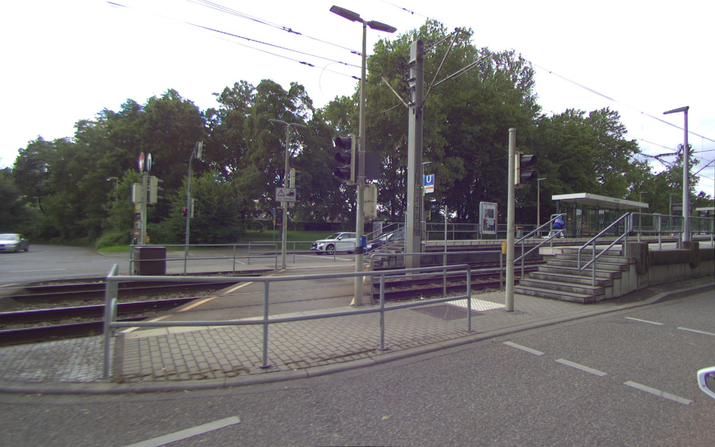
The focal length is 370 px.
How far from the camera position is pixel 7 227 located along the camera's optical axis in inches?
1953

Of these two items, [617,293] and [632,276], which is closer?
[617,293]

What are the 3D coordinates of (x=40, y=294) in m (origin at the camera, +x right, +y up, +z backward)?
(-6.93, -1.41, -7.94)

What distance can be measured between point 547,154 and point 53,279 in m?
50.7

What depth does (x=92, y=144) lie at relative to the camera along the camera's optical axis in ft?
123

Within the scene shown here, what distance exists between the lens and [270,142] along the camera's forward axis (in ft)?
105

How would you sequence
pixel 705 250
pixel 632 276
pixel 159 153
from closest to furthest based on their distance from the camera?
pixel 632 276 < pixel 705 250 < pixel 159 153

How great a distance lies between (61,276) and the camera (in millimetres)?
10210

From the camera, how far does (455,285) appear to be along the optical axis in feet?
31.8

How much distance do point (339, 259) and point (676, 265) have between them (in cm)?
1168

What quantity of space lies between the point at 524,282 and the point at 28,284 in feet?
40.4

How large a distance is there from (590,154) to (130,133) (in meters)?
54.7

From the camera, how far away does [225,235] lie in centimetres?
3008

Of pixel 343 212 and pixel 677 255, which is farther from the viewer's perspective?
pixel 343 212

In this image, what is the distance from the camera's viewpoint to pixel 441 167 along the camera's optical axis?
107 feet

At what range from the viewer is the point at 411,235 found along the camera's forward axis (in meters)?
12.1

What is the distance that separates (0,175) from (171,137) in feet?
114

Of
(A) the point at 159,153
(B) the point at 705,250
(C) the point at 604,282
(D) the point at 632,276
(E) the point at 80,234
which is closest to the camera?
(C) the point at 604,282

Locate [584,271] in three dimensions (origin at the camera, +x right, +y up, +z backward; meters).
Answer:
(5.15, -0.99, -8.40)

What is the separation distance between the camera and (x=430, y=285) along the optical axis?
9227 millimetres

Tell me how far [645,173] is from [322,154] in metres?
66.9

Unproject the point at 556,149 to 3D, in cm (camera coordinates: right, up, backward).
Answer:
(2360, 890, -4404)

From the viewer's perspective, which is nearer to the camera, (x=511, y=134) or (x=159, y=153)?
(x=511, y=134)
